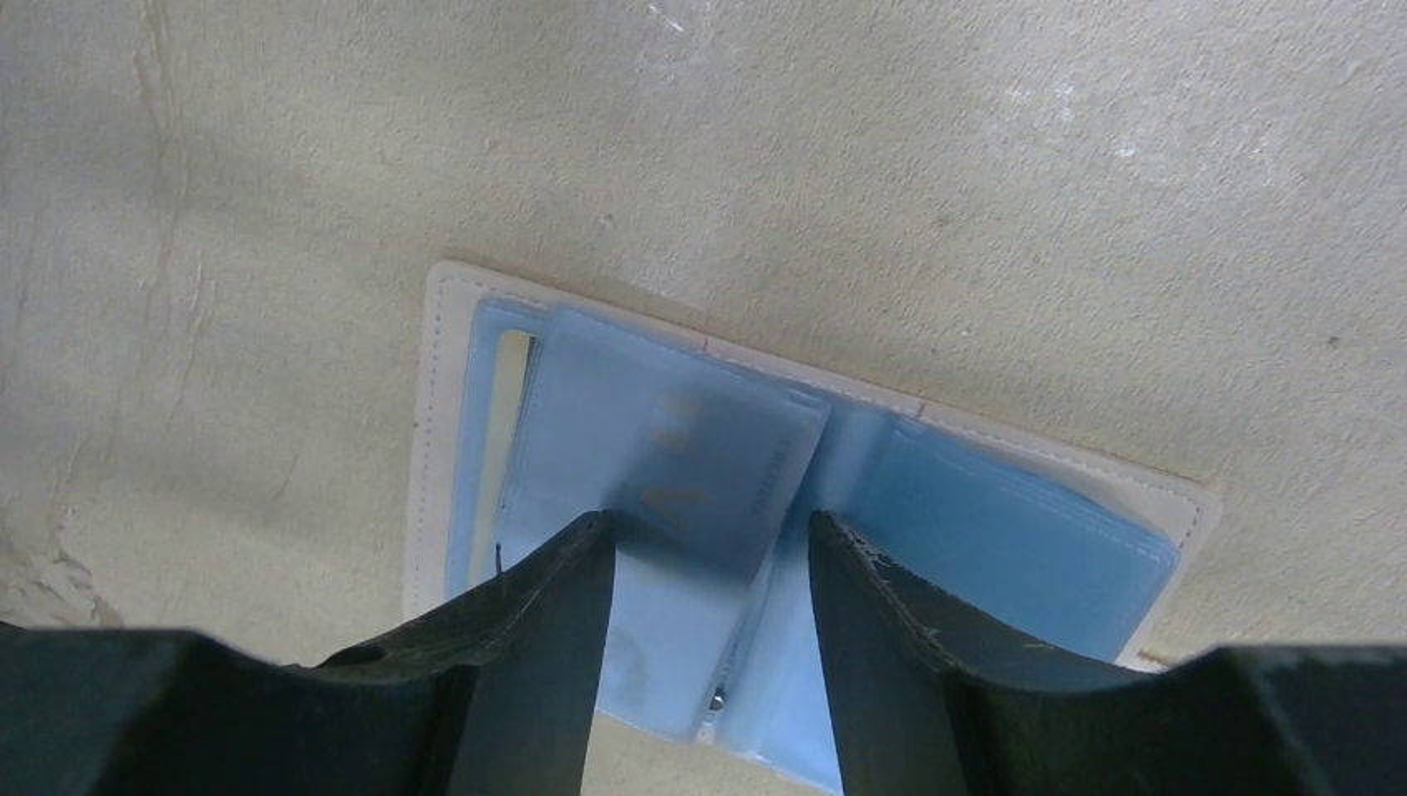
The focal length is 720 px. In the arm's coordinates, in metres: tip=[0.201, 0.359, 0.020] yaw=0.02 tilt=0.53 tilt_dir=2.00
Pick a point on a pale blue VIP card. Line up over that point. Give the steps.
Pale blue VIP card: pixel (666, 438)
Spot straight below the gripper: (708, 533)
Offset right in the picture ≈ -0.009 m
Offset up in the picture ≈ 0.020 m
Picture right, in the arm's axes = (cos(yaw), sin(yaw)) = (cos(0.02), sin(0.02)) = (1.000, 0.020)
Picture up, in the arm's axes = (-sin(yaw), cos(yaw)) = (-0.020, 1.000)
Move = offset right · picture right + offset up · picture up = -0.009 · (1.000, 0.020) + 0.020 · (-0.020, 1.000) = (-0.009, 0.020) m
Target = tip + move = (0.201, 0.359) + (-0.009, 0.020) = (0.192, 0.379) m
Distance to move = √((-0.009)² + 0.020²) = 0.022 m
Lined up before moving (within 0.02 m)? 0.022 ≥ 0.02, so no
